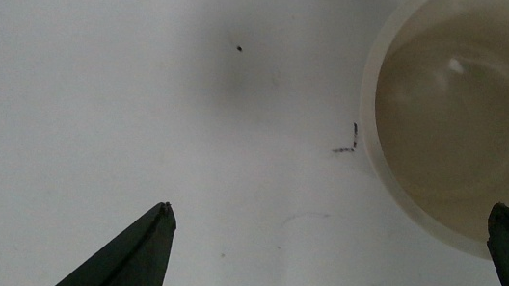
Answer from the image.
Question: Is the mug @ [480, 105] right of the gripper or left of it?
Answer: right

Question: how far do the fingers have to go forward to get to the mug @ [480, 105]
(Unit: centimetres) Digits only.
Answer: 9

